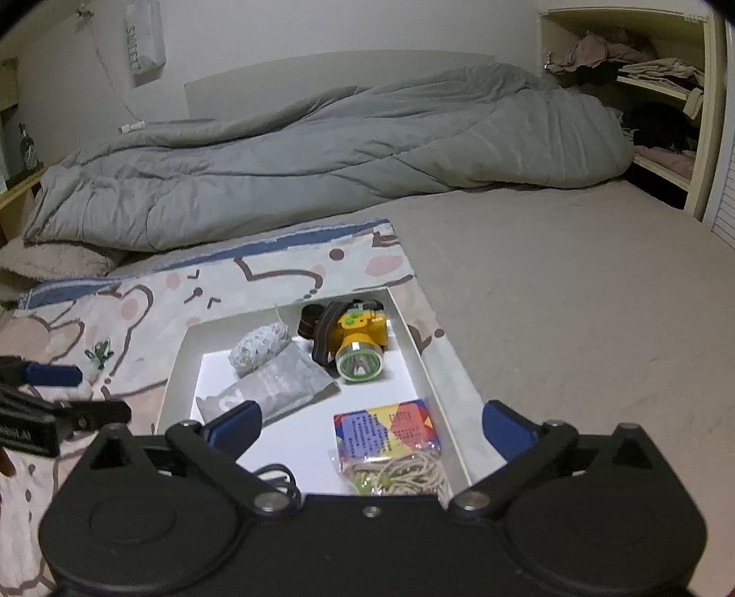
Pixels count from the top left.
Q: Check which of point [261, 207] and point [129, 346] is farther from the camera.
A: point [261, 207]
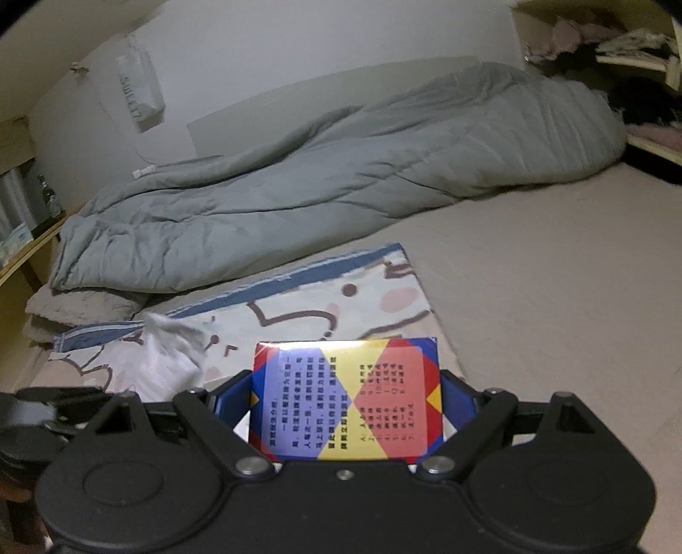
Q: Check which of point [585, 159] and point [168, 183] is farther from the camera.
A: point [168, 183]
